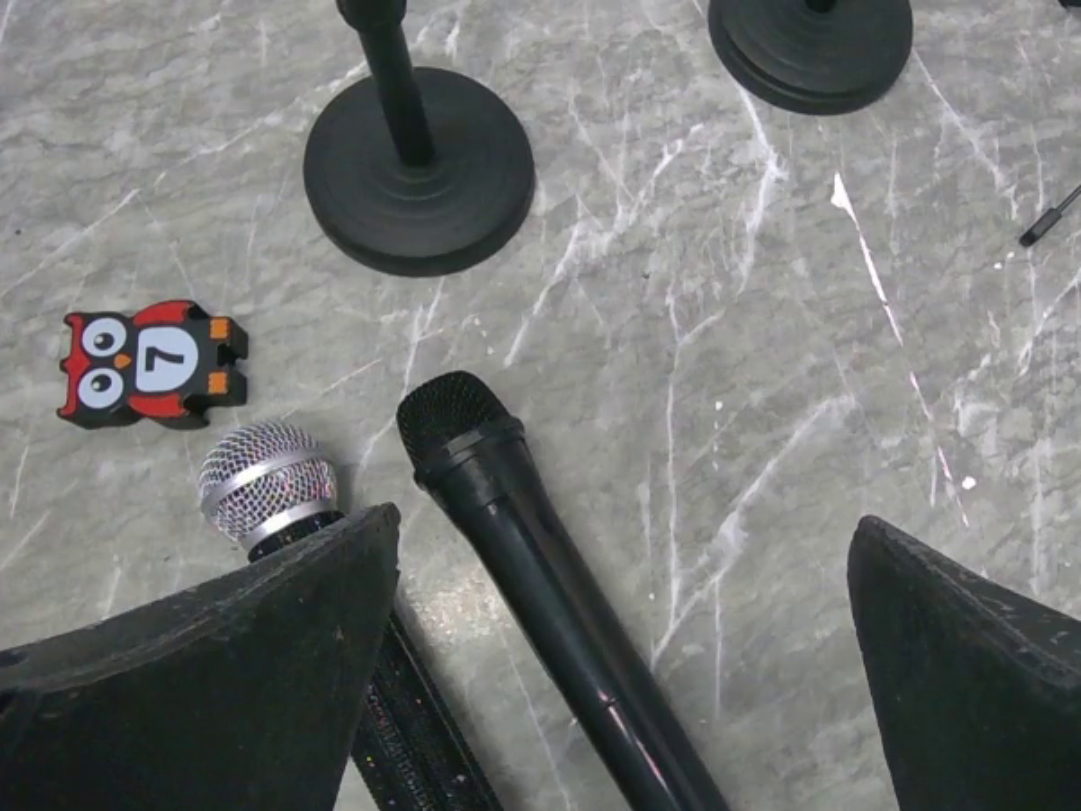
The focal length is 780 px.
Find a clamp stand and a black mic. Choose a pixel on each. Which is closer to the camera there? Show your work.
Clamp stand: at (418, 153), depth ≈ 36.1 cm
Black mic: at (461, 432), depth ≈ 31.0 cm
Comparison: 31.0 < 36.1
Closer: black mic
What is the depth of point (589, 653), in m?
0.307
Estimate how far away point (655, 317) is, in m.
0.382
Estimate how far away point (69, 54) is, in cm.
38.2
